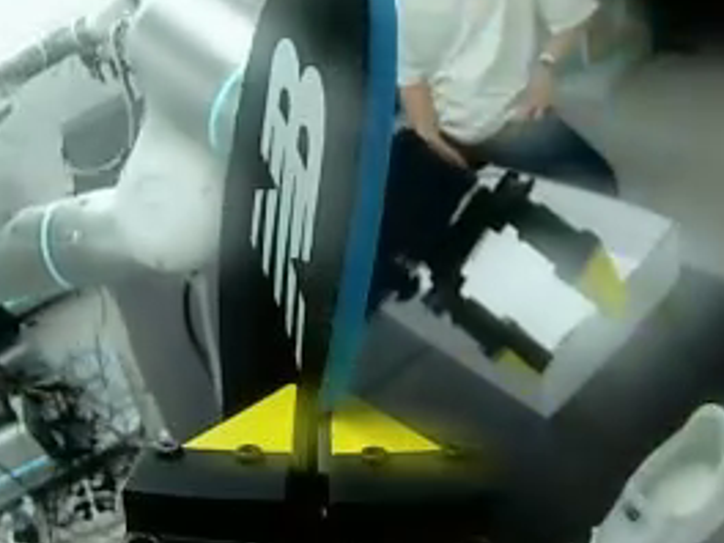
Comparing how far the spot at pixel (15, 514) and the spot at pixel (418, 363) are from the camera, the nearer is the spot at pixel (418, 363).
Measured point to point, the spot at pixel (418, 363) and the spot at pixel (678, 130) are 2.40 m apart.
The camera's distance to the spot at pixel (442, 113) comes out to 1.60 m.
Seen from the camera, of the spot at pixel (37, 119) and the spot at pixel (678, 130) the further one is the spot at pixel (37, 119).
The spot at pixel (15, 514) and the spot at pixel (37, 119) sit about 3.30 m from each other.
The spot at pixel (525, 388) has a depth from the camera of 0.64 m.
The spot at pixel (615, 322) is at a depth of 0.66 m.
